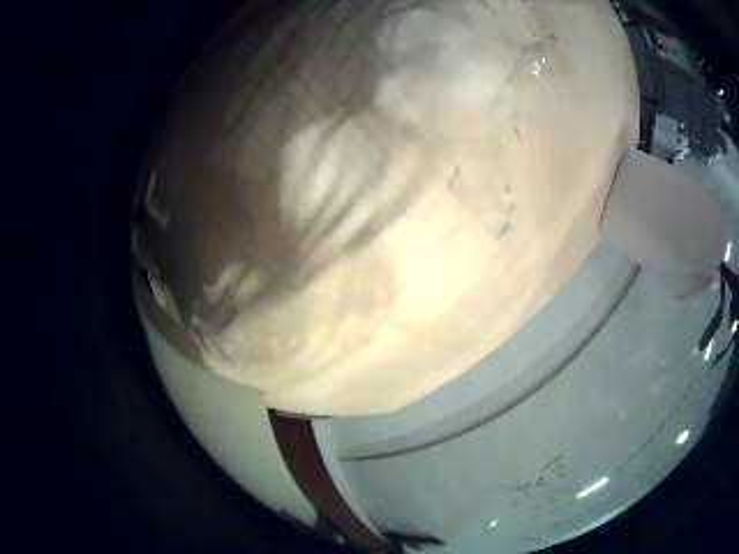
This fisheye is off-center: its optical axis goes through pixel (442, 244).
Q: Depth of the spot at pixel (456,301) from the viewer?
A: 11.9 cm.
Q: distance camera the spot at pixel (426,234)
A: Close to 7.7 cm.
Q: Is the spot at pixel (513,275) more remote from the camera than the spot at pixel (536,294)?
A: no
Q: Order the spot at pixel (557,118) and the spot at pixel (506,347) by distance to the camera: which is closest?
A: The spot at pixel (557,118).
